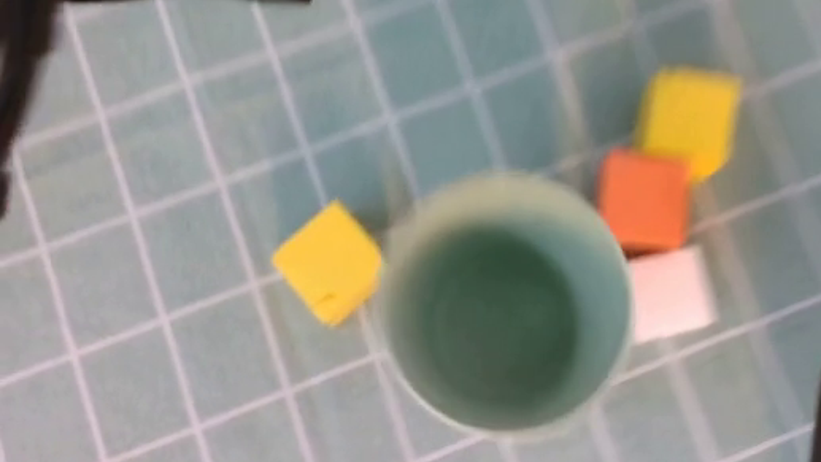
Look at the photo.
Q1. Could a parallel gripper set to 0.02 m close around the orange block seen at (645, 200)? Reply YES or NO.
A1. NO

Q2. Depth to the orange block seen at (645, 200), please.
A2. Around 0.392 m

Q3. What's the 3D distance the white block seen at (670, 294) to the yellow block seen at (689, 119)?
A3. Around 0.074 m

